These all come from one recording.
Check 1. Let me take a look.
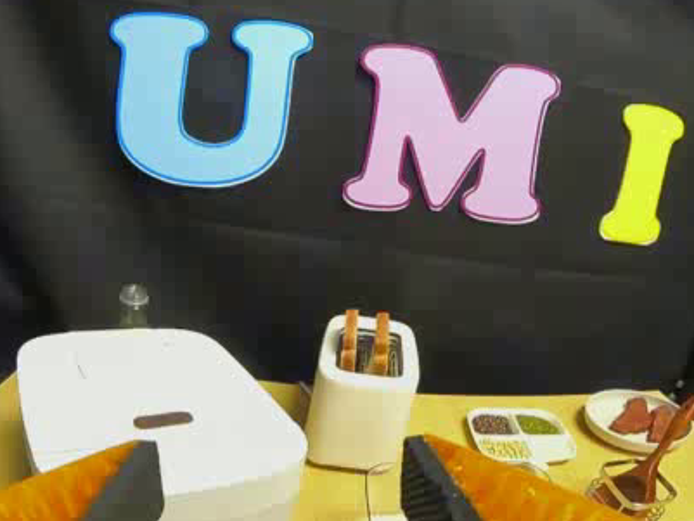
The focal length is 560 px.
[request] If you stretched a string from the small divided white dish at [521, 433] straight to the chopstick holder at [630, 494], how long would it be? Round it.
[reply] About 0.28 m.
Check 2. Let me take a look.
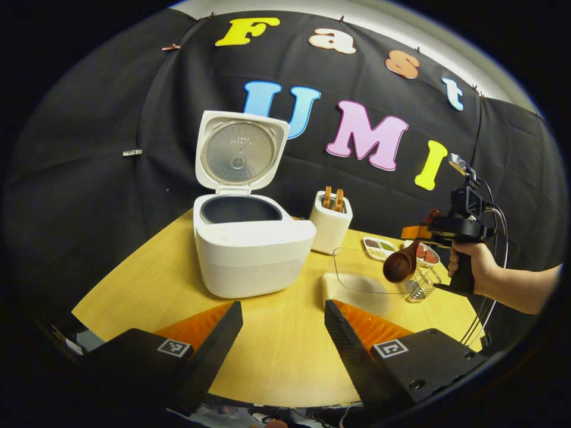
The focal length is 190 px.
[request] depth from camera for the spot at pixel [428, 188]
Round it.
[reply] Somewhere near 0.77 m.
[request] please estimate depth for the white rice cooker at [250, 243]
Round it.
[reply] Around 0.29 m.
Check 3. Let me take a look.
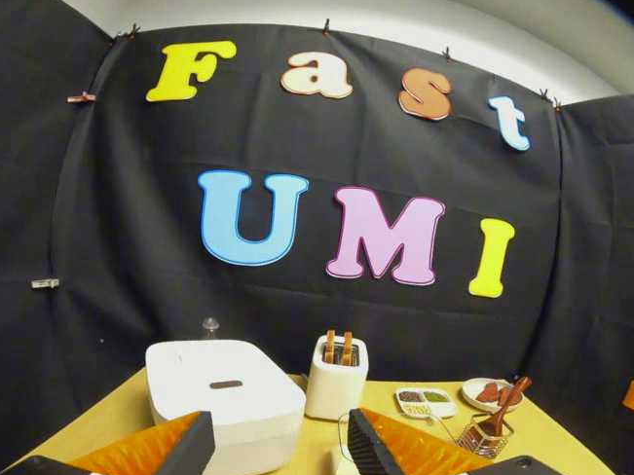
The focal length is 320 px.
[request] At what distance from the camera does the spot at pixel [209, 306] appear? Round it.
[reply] The spot at pixel [209, 306] sits about 0.86 m away.
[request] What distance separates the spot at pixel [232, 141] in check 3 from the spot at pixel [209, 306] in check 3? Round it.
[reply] My estimate is 0.57 m.
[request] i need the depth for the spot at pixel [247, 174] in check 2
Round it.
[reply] Approximately 0.53 m.
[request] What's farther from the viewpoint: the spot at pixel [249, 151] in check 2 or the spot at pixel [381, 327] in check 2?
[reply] It's the spot at pixel [249, 151] in check 2.
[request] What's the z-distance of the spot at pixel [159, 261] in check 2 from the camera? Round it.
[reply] That's 0.40 m.
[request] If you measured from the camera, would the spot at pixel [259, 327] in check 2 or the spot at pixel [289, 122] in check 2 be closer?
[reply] Closer: the spot at pixel [259, 327] in check 2
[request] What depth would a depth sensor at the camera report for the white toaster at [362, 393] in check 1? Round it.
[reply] Estimated at 0.63 m.
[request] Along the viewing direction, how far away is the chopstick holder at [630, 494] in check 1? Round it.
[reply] That's 0.50 m.
